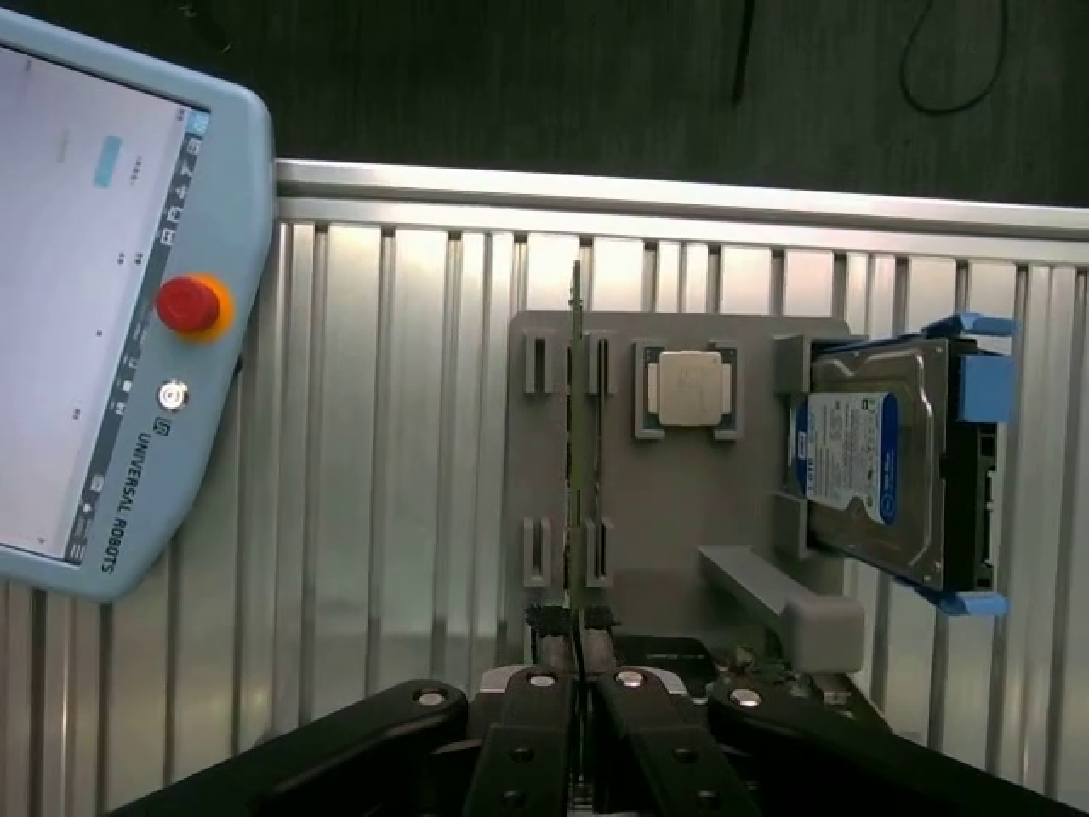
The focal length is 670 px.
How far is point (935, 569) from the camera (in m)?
0.27
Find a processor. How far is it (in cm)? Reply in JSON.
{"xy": [689, 387], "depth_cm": 39.2}
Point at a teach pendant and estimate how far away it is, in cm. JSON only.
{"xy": [102, 307], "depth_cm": 36.6}
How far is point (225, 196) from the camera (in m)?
0.36
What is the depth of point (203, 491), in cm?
39.8
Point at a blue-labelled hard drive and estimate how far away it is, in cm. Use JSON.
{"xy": [868, 460], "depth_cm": 31.5}
